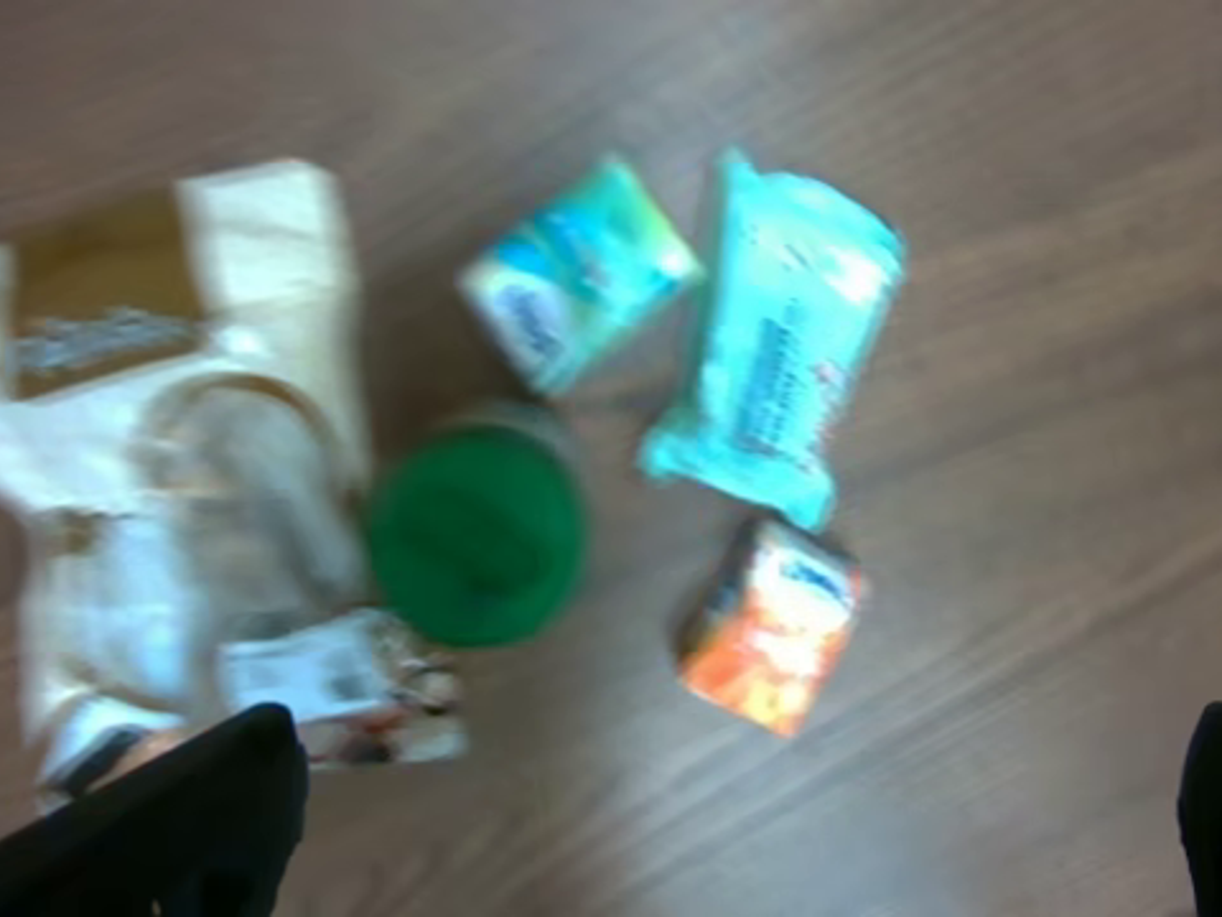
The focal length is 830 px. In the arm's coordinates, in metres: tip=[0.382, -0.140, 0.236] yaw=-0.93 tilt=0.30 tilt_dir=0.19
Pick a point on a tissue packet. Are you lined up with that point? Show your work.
Tissue packet: at (813, 255)
Going straight down, the gripper lands at: (619, 432)
Gap right in the picture ≈ 0.070 m
Gap up in the picture ≈ 0.069 m
Picture right, in the arm's axes = (cos(yaw), sin(yaw)) = (cos(-0.93), sin(-0.93)) = (0.598, -0.802)
Picture up, in the arm's axes = (-sin(yaw), cos(yaw)) = (0.802, 0.598)
Move = gap right * picture right + gap up * picture up = 0.070 * (0.598, -0.802) + 0.069 * (0.802, 0.598) = (0.097, -0.015) m
New position = tip + move = (0.382, -0.140) + (0.097, -0.015) = (0.479, -0.155) m
Length of the move = sqrt(0.097^2 + (-0.015)^2) = 0.098 m
Lined up (within 0.02 m)? 0.098 >= 0.02, so no
